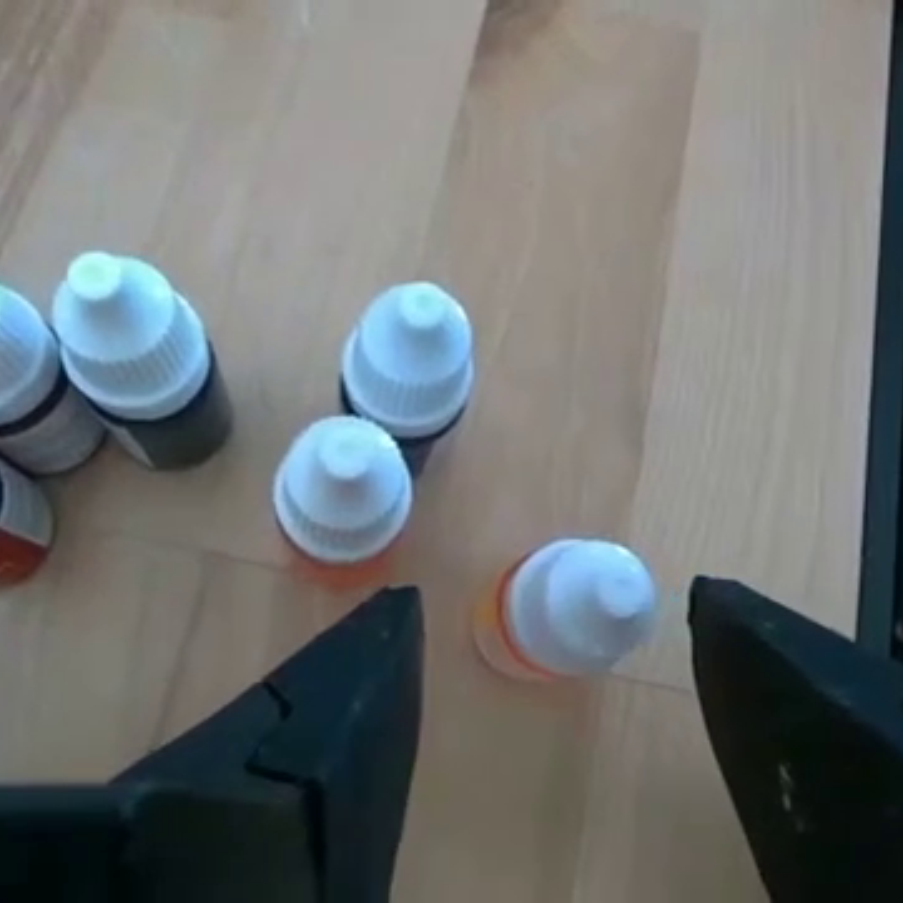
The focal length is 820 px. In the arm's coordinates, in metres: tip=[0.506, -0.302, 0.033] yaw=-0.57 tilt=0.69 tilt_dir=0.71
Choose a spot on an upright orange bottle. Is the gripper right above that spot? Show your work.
Upright orange bottle: pixel (563, 610)
Where the gripper would land: (550, 603)
Gap right in the image ≈ -0.004 m
Gap up in the image ≈ -0.003 m
Image right, in the arm's axes = (cos(yaw), sin(yaw)) = (cos(-0.57), sin(-0.57)) = (0.842, -0.540)
Image up, in the arm's axes = (-sin(yaw), cos(yaw)) = (0.540, 0.842)
Move = gap right × image right + gap up × image up = -0.004 × (0.842, -0.540) + (-0.003) × (0.540, 0.842) = (-0.005, 0.000) m
New position = tip + move = (0.506, -0.302) + (-0.005, 0.000) = (0.501, -0.302) m
Length of the move = √((-0.005)² + 0.000²) = 0.005 m
Lined up (within 0.02 m)? 0.005 < 0.02, so yes
